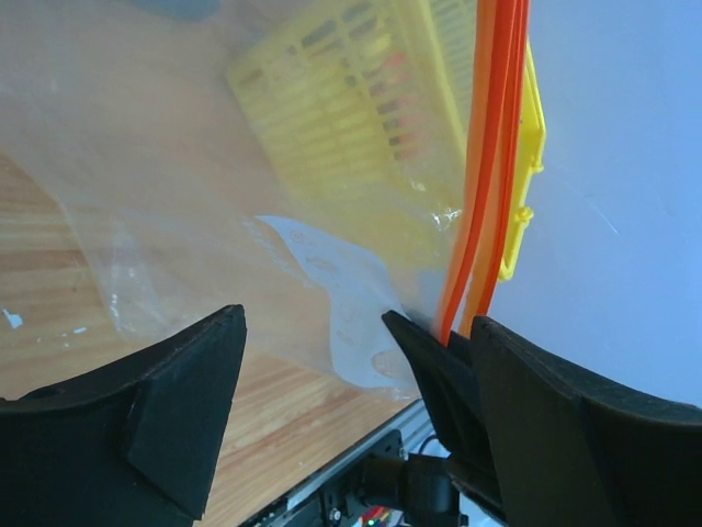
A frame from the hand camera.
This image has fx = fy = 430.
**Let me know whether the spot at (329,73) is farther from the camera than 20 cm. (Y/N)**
Y.

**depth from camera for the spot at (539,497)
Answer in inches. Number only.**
3.5

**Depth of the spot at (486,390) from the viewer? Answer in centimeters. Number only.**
12.6

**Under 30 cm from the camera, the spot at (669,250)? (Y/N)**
N.

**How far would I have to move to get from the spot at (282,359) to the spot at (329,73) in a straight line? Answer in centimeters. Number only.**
30.3

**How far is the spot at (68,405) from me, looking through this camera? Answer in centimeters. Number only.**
6.3

